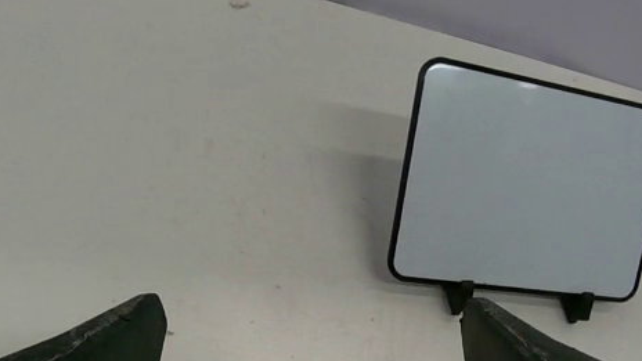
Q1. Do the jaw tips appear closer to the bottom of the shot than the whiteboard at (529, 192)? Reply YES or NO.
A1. YES

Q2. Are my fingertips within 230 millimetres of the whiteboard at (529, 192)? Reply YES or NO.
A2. NO

